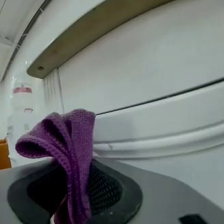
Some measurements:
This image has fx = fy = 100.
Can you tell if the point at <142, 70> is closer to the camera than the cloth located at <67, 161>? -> no
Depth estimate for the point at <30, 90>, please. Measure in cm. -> 79.8 cm
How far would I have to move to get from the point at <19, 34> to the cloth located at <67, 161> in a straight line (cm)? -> 264.1 cm
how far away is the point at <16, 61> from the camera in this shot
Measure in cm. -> 148.6 cm
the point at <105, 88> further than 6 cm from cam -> yes
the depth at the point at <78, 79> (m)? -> 0.125 m
